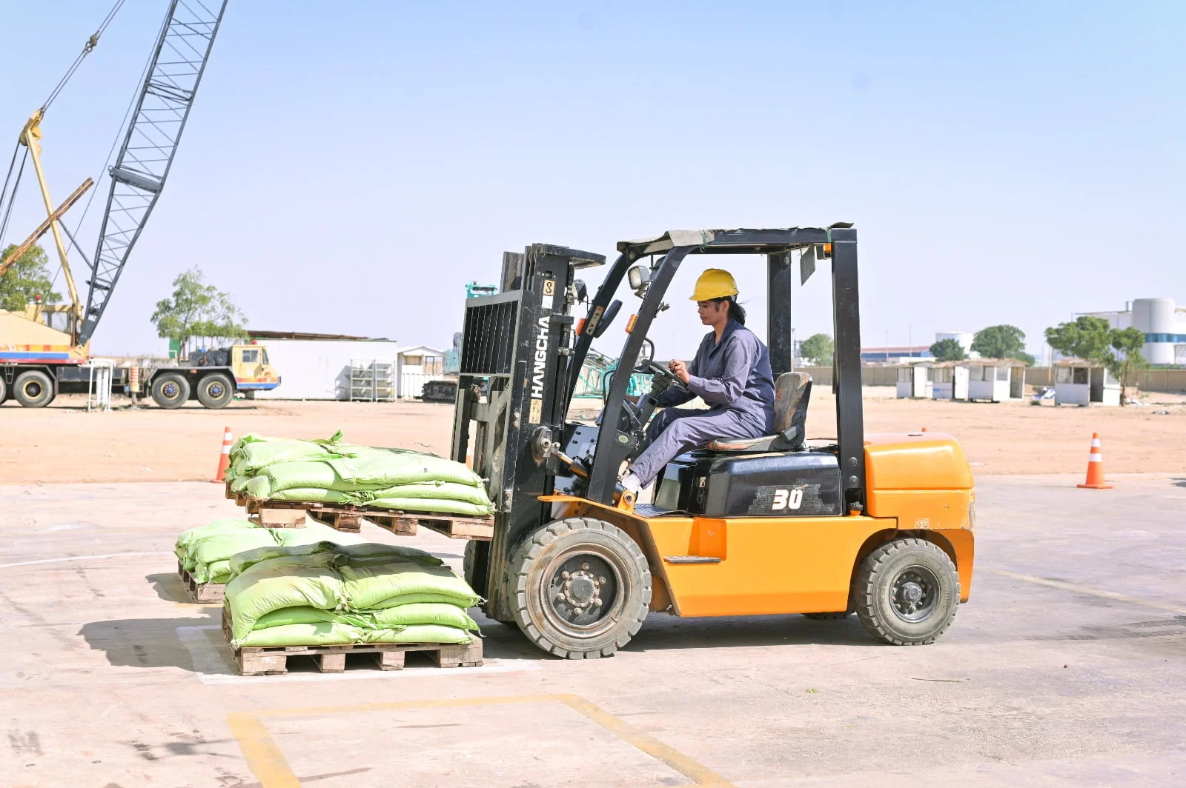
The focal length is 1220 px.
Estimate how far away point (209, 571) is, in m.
8.89
